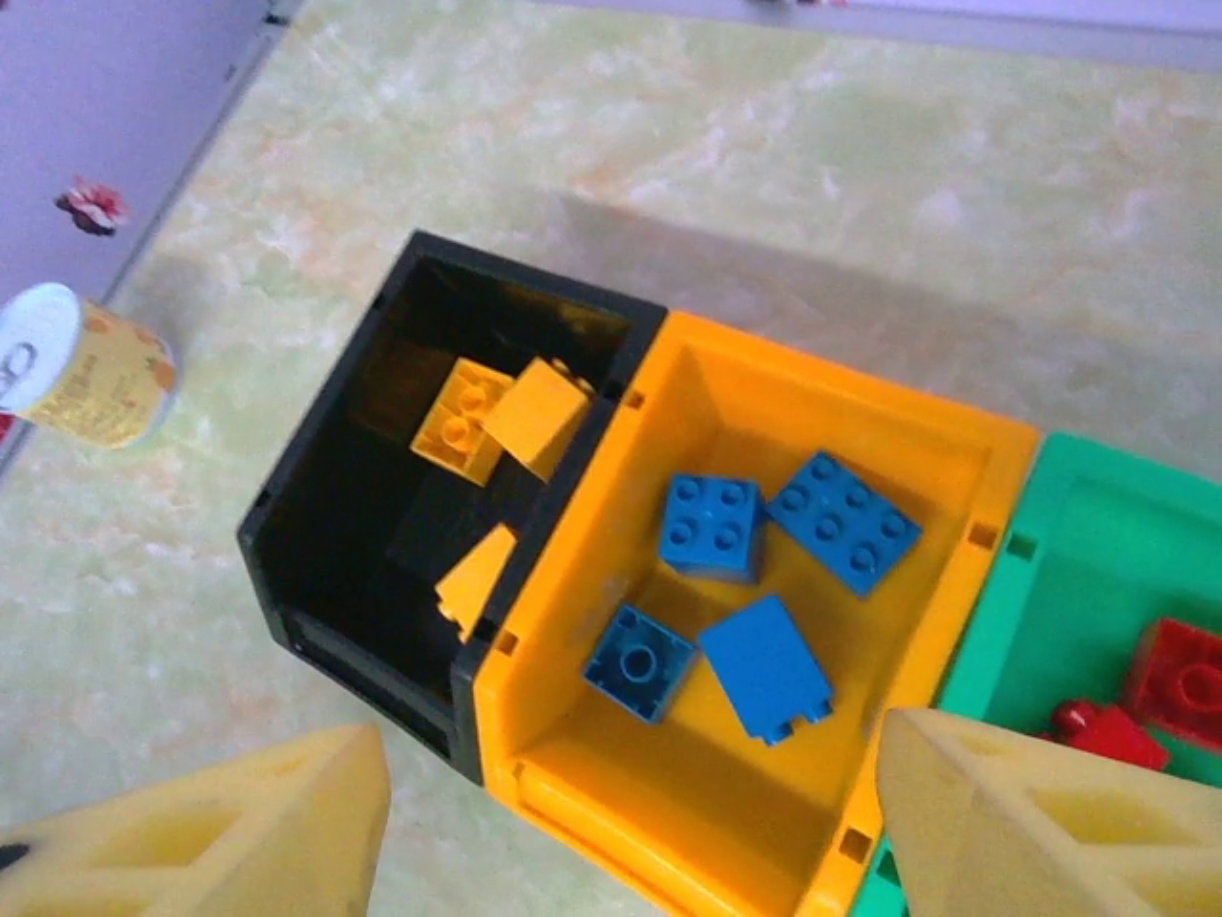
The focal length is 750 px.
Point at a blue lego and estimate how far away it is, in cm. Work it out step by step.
Pixel: (846, 524)
Edge pixels: (794, 476), (893, 566)
Span in the image = √((893 - 794)² + (566 - 476)²) = 134 px
Actual span ≈ 4.8 cm
Distance from the camera = focal length × actual span / span in the image = 750 × 4.8 / 134 = 26.9 cm
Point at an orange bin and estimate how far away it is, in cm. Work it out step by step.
Pixel: (718, 822)
Edge pixels: (626, 881), (838, 365)
Span in the image = √((838 - 626)² + (881 - 365)²) = 558 px
Actual span ≈ 18.1 cm
Distance from the camera = focal length × actual span / span in the image = 750 × 18.1 / 558 = 24.3 cm
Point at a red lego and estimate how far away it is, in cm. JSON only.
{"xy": [1089, 726], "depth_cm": 21.8}
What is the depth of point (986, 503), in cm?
20.5
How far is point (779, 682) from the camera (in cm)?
24.7
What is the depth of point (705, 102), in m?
0.38
